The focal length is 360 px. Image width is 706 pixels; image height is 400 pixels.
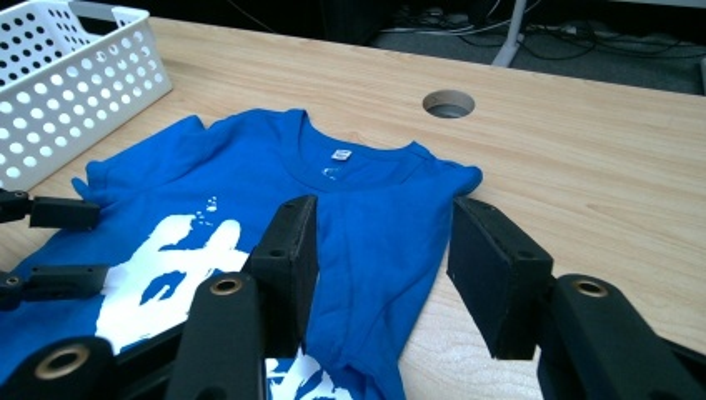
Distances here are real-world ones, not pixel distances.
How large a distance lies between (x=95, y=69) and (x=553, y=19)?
6.496 feet

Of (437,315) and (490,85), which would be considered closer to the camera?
(437,315)

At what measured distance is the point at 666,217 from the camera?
0.239 m

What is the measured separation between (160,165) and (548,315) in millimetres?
327

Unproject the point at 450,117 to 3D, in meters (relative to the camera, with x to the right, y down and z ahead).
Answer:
(0.095, -0.080, 0.351)

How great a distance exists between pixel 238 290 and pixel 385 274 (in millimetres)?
162

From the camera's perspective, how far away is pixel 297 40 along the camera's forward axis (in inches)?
18.82

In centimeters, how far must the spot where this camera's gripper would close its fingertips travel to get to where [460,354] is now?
12.3

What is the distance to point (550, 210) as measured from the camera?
253 millimetres

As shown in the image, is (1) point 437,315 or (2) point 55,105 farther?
(2) point 55,105

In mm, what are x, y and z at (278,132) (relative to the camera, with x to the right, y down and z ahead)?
(-69, -63, 340)

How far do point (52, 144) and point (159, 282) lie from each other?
0.200m

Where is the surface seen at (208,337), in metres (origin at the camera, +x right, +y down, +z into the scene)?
(-0.022, 0.021, 0.055)

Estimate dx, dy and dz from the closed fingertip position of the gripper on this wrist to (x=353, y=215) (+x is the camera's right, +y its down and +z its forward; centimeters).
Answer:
(-0.8, 0.5, 13.9)

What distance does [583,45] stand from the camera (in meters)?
1.604

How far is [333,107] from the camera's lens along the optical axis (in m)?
0.365

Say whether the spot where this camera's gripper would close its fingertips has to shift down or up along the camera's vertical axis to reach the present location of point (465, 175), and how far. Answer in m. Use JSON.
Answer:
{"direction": "up", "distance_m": 0.022}

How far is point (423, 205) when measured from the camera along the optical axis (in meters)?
0.236

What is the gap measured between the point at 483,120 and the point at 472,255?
0.270m

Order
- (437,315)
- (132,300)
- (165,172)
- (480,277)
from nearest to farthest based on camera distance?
(480,277), (437,315), (132,300), (165,172)

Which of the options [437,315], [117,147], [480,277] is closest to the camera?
[480,277]

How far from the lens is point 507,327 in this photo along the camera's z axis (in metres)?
0.074

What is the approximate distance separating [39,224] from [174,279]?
11.4cm

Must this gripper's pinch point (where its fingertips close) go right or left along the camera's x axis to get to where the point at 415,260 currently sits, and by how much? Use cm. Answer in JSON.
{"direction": "right", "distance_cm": 2.9}

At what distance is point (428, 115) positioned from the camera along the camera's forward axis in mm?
341

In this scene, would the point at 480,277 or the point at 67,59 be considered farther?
the point at 67,59

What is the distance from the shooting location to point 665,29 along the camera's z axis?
61.16 inches
